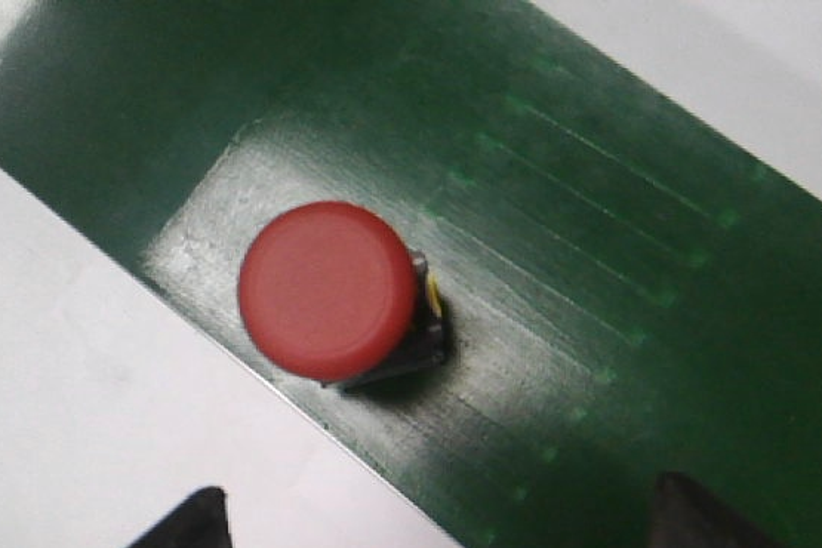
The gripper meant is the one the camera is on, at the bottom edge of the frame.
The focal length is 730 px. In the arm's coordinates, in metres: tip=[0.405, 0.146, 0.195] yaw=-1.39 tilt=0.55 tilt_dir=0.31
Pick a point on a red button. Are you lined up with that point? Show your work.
Red button: at (328, 273)
Spot straight below the gripper: (480, 510)
Error right in the image ≈ -0.025 m
Error up in the image ≈ 0.049 m
Image right, in the arm's axes = (cos(yaw), sin(yaw)) = (cos(-1.39), sin(-1.39)) = (0.180, -0.984)
Image up, in the arm's axes = (-sin(yaw), cos(yaw)) = (0.984, 0.180)
Move = error right × image right + error up × image up = -0.025 × (0.180, -0.984) + 0.049 × (0.984, 0.180) = (0.044, 0.033) m
New position = tip + move = (0.405, 0.146) + (0.044, 0.033) = (0.449, 0.179) m
Distance to move = √(0.044² + 0.033²) = 0.055 m
Lined up (within 0.02 m)? 0.055 ≥ 0.02, so no
